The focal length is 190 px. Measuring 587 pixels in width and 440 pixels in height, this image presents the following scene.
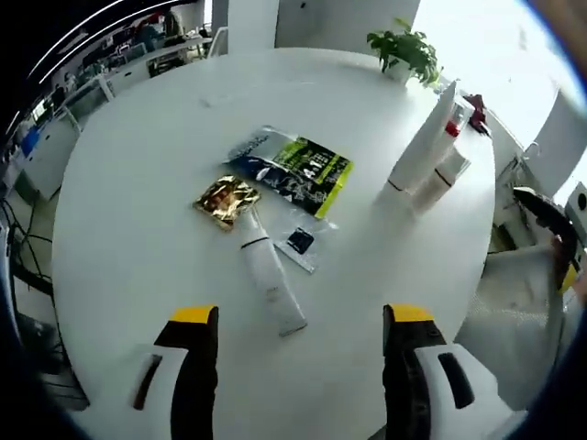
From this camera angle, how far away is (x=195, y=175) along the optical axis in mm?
234

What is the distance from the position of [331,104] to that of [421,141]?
0.289 meters

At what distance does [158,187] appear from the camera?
0.716ft

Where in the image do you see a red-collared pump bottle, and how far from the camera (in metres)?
(438,147), 0.156 metres

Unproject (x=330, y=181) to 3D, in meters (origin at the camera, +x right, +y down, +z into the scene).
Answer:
(0.043, -0.050, 0.248)

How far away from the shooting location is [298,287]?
0.179 meters

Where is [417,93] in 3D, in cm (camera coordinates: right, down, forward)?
(56.6, -59.2, 63.7)

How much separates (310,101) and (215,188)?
11.78 inches

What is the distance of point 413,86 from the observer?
0.712 m

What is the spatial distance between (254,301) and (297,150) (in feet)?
0.684

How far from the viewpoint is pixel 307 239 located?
0.204m

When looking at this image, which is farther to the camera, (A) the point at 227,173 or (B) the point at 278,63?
(B) the point at 278,63

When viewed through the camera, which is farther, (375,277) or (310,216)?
(310,216)

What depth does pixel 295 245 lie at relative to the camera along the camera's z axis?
0.657ft

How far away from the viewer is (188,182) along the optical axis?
22.7 centimetres

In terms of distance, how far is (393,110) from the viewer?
428 millimetres

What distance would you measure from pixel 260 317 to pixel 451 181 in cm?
24.4

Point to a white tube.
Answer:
(420,152)
